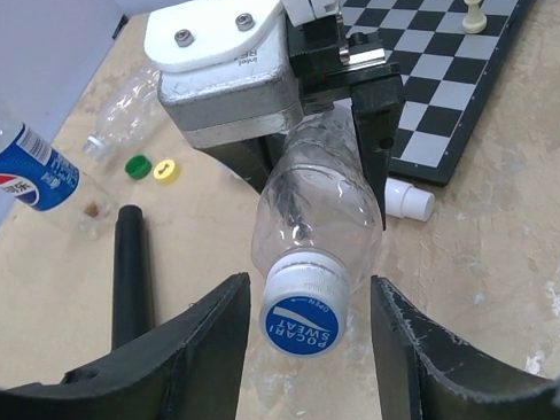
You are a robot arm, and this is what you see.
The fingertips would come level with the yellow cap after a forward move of 12in.
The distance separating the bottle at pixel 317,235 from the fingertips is 1in.
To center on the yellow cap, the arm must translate left.
